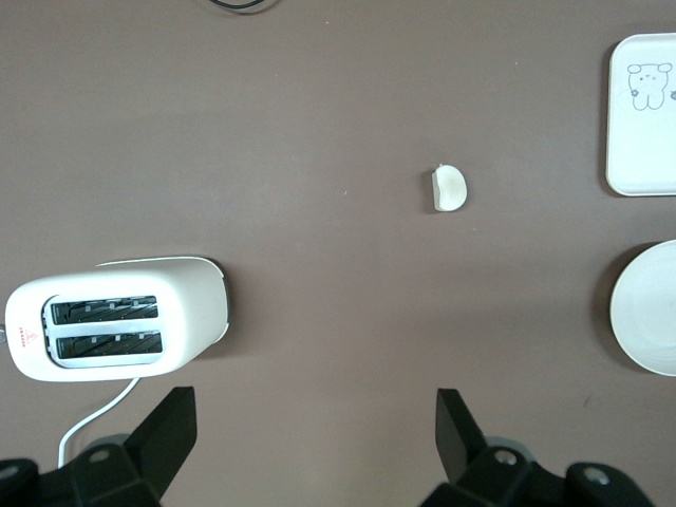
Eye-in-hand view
Ranking pixel [80, 275] and pixel [346, 29] by distance from the camera, which comes out farther?
Answer:
pixel [346, 29]
please estimate depth for pixel [356, 155]
Answer:
roughly 59.8 cm
Find the depth of pixel [620, 358].
Answer:
roughly 60.8 cm
What is the true 3D distance from pixel [316, 344] to pixel [153, 209]?
Answer:
roughly 31.9 cm
How much is the distance from pixel [356, 155] to pixel [500, 164]?
Answer:
roughly 20.9 cm
